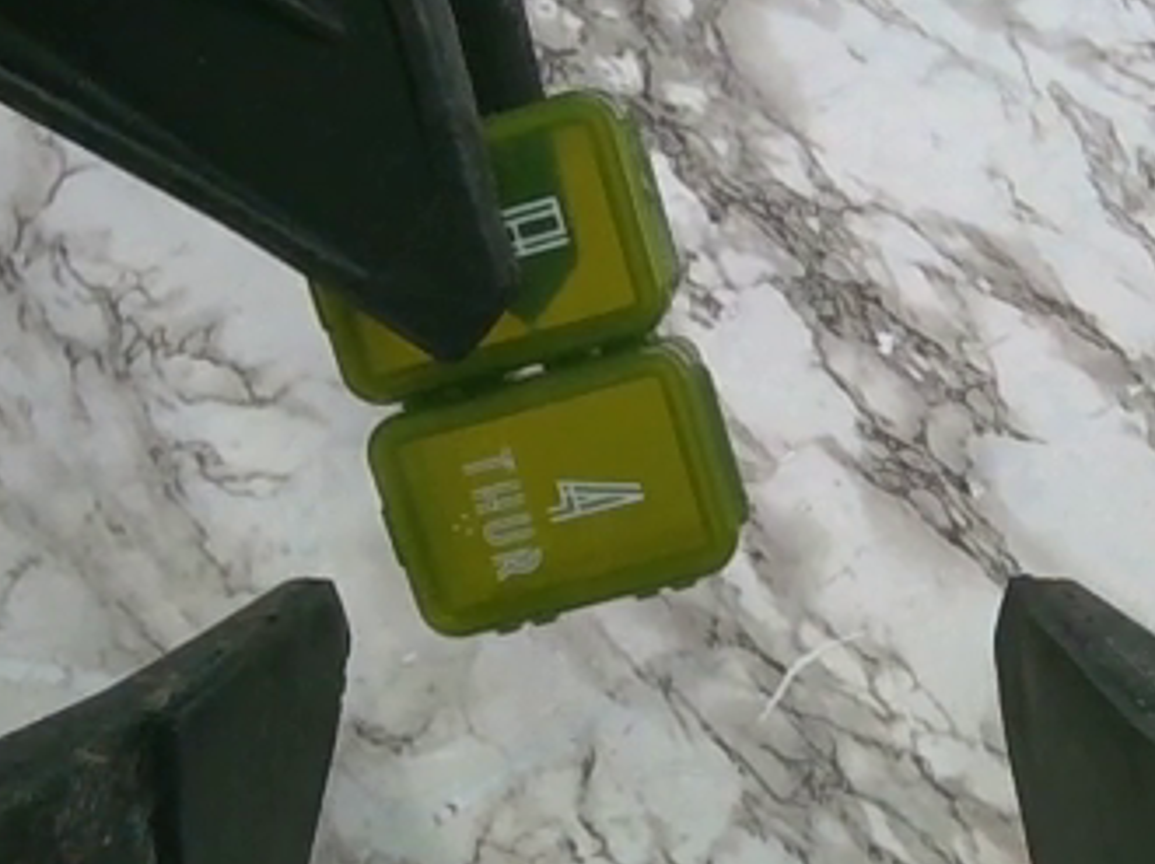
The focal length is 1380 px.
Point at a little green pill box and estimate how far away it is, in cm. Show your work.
Position in the image: (575, 487)
Edges: (395, 540), (728, 447)
Apparent size = √((728 − 395)² + (540 − 447)²) = 346 px
Actual size ≈ 4.1 cm
Distance = focal length × actual size ÷ apparent size = 1380 × 4.1 ÷ 346 = 16.4 cm
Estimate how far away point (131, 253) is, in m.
0.383
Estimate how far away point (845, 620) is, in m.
0.381
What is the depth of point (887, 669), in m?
0.376
